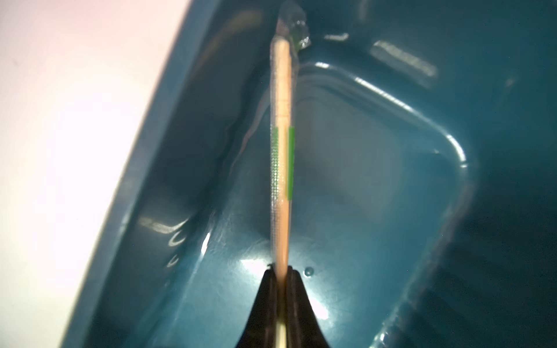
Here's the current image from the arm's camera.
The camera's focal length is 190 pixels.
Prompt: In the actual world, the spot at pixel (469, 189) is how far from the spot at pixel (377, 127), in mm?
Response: Around 68 mm.

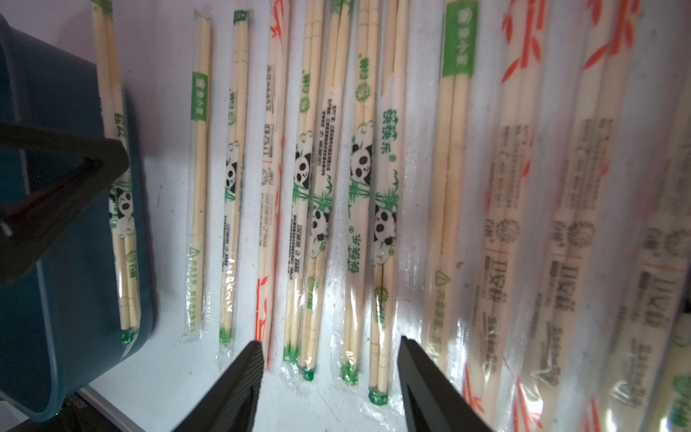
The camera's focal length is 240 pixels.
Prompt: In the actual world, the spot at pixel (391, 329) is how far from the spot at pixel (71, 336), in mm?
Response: Around 193 mm.

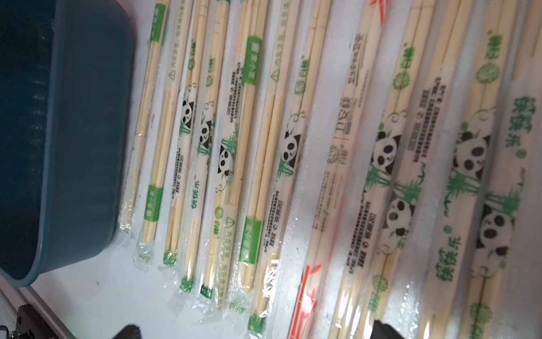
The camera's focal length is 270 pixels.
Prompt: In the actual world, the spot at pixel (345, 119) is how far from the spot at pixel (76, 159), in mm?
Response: Around 202 mm.

